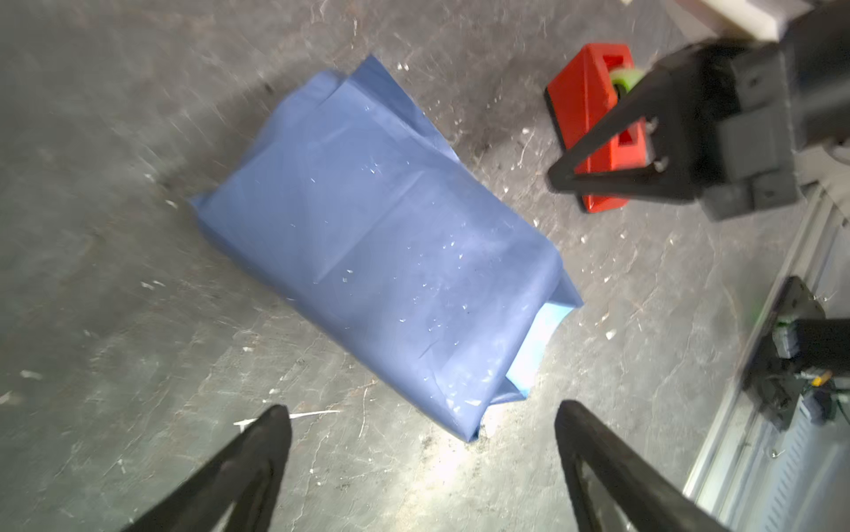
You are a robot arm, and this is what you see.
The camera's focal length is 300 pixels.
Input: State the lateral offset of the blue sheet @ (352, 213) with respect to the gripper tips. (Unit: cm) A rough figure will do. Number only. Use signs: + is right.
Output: -4
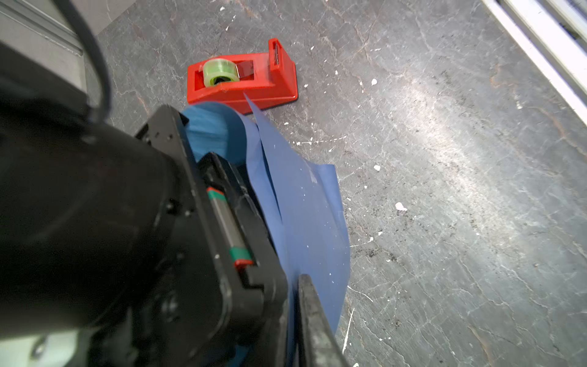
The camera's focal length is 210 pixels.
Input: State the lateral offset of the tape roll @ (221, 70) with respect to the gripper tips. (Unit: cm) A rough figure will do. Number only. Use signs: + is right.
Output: -9
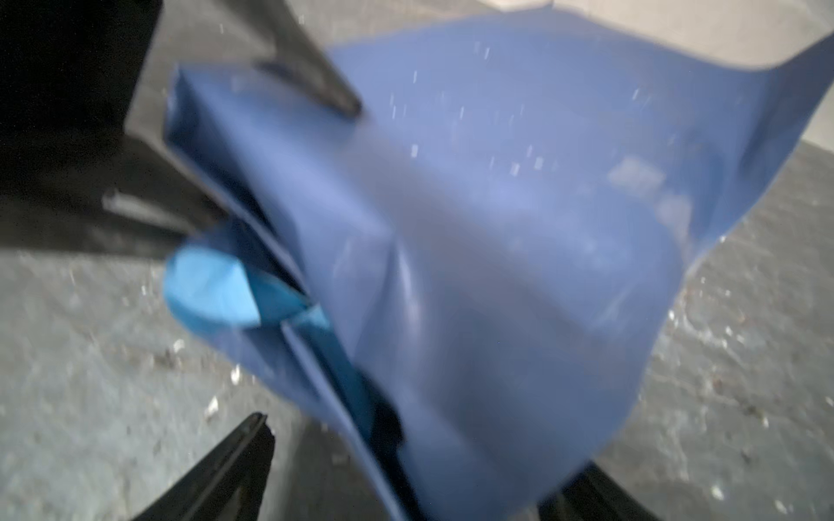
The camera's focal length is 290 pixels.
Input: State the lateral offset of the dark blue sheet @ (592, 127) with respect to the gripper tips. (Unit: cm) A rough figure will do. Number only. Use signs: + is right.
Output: 7
